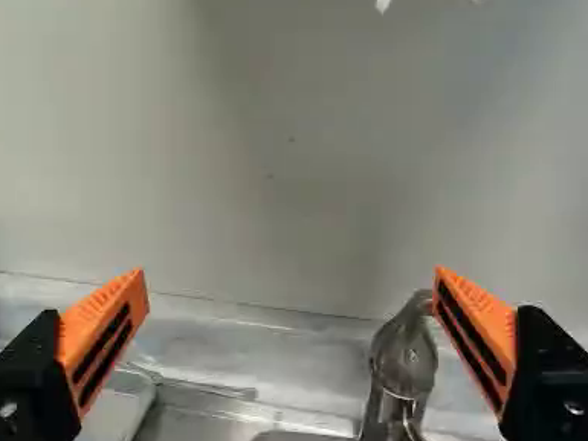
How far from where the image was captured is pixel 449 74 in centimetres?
26.6

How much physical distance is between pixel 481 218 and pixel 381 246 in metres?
0.092

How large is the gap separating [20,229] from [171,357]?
23.4cm

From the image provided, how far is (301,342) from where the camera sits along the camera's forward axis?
1.352 feet

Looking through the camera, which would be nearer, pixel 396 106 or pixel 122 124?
pixel 396 106

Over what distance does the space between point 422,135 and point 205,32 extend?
191mm

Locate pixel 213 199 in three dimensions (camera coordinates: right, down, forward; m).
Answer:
(-0.080, -0.021, 0.358)

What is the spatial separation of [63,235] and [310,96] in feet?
1.075

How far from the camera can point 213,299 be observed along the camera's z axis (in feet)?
1.421

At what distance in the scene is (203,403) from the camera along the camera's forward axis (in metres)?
0.429

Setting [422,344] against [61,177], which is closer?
[422,344]

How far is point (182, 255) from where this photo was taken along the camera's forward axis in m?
0.403

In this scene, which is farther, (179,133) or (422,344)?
(179,133)

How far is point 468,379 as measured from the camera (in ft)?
1.302

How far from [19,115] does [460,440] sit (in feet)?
1.812

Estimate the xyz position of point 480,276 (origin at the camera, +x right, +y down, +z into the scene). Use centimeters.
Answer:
(17.9, 5.4, 36.0)

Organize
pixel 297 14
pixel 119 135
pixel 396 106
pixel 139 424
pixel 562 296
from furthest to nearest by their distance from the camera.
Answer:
pixel 139 424
pixel 562 296
pixel 119 135
pixel 396 106
pixel 297 14

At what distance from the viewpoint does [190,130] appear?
0.322 m

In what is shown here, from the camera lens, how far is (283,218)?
14.13 inches

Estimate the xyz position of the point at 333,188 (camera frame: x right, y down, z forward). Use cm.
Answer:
(3.6, -2.9, 33.2)

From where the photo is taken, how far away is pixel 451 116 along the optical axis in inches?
11.13

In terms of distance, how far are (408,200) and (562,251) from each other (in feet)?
0.478

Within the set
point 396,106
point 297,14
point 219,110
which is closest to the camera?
point 297,14
